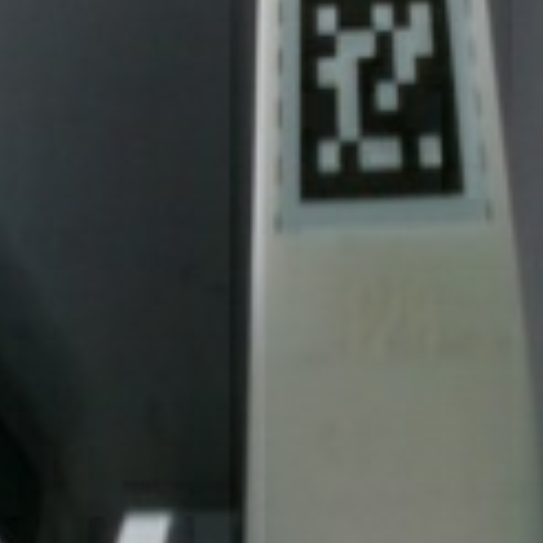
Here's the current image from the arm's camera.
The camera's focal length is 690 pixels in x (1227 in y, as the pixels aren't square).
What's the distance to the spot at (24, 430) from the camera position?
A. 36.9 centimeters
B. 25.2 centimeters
A
